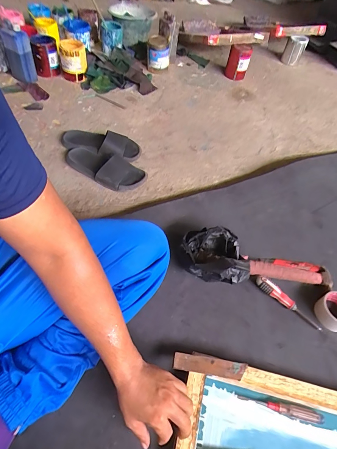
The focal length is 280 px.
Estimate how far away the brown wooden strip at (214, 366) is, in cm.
56.9
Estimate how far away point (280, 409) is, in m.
0.559
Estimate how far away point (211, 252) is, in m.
0.648
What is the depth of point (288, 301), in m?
0.689
